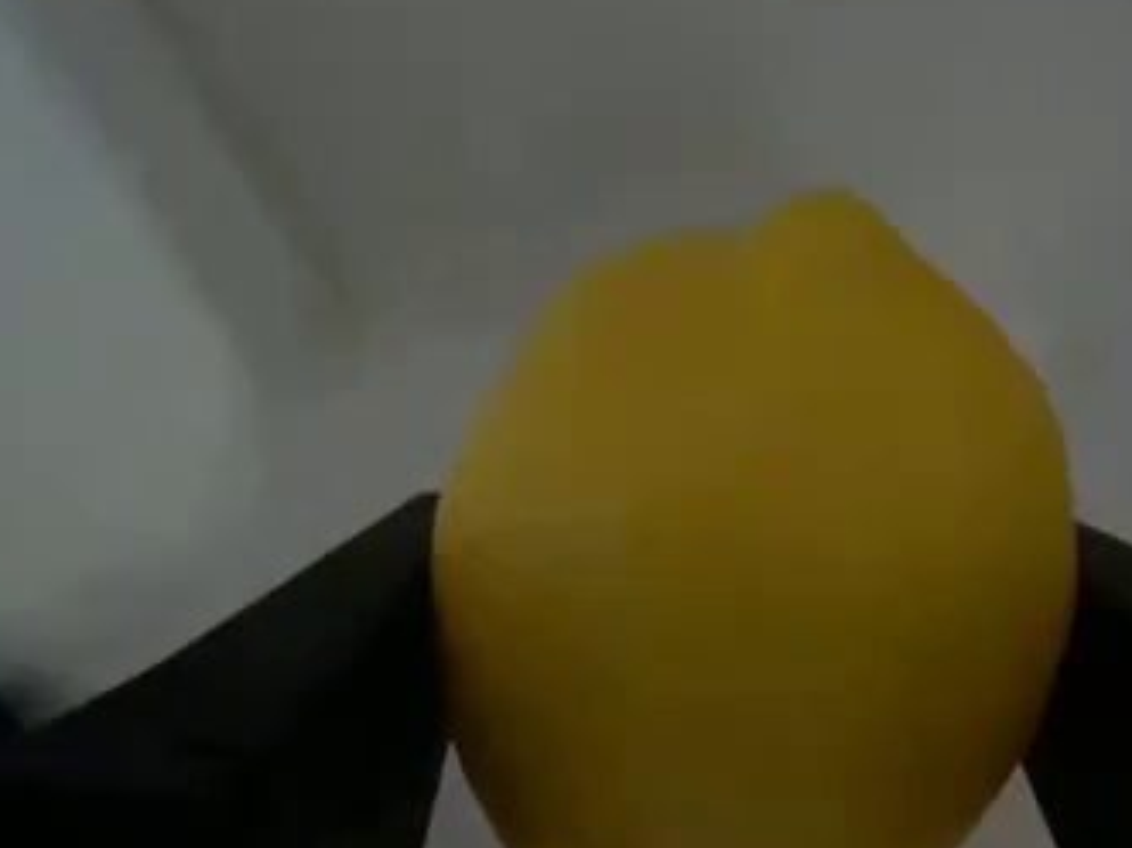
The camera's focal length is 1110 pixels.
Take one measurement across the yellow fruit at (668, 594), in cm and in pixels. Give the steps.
Actual size ≈ 4.9 cm
Endpoints: (444, 621), (1072, 548)
Size in the image = √((1072 - 444)² + (621 - 548)²) = 632 px
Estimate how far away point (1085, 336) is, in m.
0.260
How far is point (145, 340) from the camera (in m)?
0.259
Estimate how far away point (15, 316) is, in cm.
25.8
